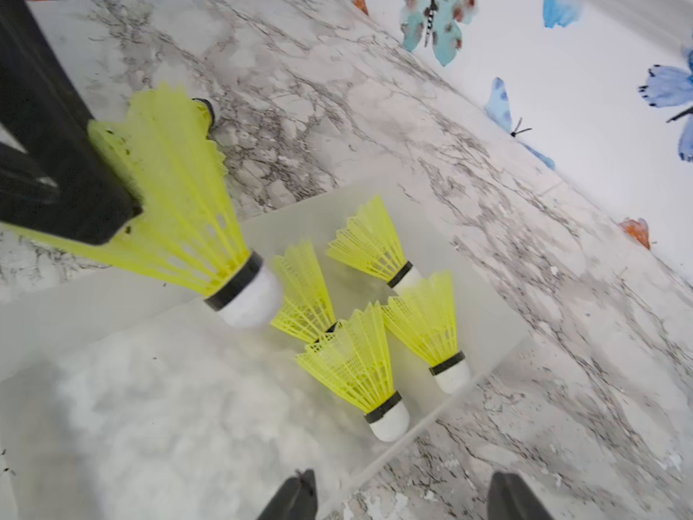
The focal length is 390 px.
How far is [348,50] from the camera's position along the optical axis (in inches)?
22.14

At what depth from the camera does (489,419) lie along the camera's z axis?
267 mm

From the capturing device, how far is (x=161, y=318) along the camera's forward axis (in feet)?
0.920

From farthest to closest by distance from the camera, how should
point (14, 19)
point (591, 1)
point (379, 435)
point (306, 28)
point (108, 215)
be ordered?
point (306, 28)
point (591, 1)
point (379, 435)
point (108, 215)
point (14, 19)

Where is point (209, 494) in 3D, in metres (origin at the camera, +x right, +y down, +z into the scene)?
(-0.075, 0.123, 0.221)

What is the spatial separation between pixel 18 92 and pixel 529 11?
0.519 meters

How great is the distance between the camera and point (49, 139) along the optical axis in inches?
3.39

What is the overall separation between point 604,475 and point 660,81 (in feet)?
1.173

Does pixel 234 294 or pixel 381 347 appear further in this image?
pixel 381 347

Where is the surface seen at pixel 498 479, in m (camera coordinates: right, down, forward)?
(0.037, 0.050, 0.087)

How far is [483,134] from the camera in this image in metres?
0.496

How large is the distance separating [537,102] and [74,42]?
52.4cm

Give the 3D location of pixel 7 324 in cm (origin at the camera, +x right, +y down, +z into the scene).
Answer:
(-17.2, 3.2, 22.0)

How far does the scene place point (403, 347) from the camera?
28.9cm

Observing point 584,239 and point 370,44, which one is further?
point 370,44

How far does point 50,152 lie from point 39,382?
21.6cm

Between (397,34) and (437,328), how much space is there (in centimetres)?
51.3

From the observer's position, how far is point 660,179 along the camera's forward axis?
0.386 metres

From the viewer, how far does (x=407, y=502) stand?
0.229 metres

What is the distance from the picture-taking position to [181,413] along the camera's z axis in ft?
0.803

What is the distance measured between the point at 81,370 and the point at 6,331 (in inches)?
1.73

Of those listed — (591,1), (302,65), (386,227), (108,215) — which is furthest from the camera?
(302,65)
